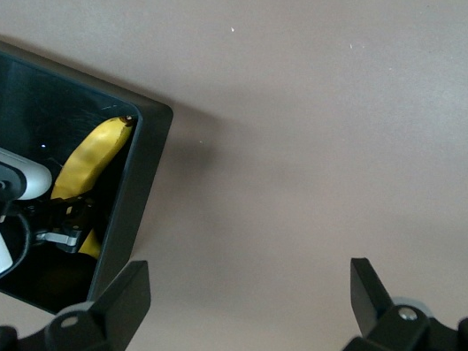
Input: I'd like to know the vertical offset, gripper frame, from my fingers' line to the box at pixel x=45, y=106.
a) 72 millimetres up
b) 72 millimetres down
Output: a) 72 millimetres up
Input: How far does the arm still need to advance before the fingertips are even with the box at pixel x=45, y=106?
a) 148 millimetres
b) 276 millimetres
c) 80 millimetres
d) 43 millimetres
Output: b) 276 millimetres
Input: I want to know the distance between the gripper fingertips and the banana at pixel x=95, y=153.
a) 58 millimetres
b) 27 millimetres
c) 276 millimetres
d) 127 millimetres
Output: c) 276 millimetres
